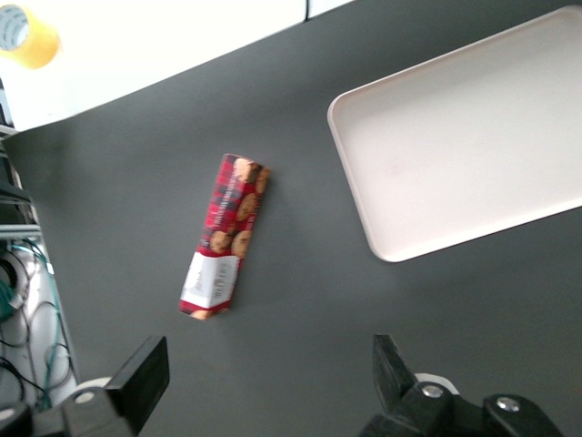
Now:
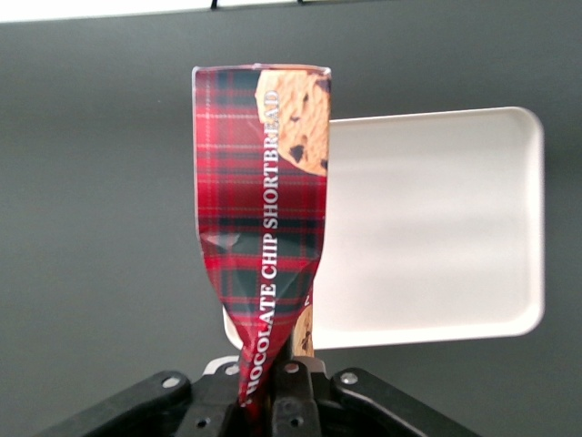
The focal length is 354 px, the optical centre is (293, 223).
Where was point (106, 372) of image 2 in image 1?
[282, 308]
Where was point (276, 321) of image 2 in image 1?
moved
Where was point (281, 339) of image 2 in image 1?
on the gripper
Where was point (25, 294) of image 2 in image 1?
hidden
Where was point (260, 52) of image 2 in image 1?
[346, 35]
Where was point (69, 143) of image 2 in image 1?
[221, 141]
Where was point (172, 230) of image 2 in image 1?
[309, 184]
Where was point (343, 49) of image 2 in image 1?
[409, 13]
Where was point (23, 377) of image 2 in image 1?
[220, 325]
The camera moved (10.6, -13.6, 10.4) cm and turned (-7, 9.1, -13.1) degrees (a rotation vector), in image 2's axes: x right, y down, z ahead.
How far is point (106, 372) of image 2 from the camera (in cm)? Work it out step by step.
Same point in image 1: (282, 308)
Lens distortion: small
With the camera's turn undone = (282, 308) rotated by (7, -9.1, 13.1) degrees = (212, 254)
Shift in y = 254 − 372 = -118 px
Pixels from centre = 254 − 223 = 31 px
Depth = (focal length × move down − pixels from centre × move ahead) ÷ shift = (354 × (-13.6) − 31 × 10.4) ÷ (-118) = (-4814.4 − 322.4) ÷ (-118) = -5136.8 ÷ (-118) = 43.5 cm
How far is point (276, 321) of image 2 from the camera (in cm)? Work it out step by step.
Same point in image 1: it moved, so can't triangulate
Estimated depth ≈ 10.4 cm
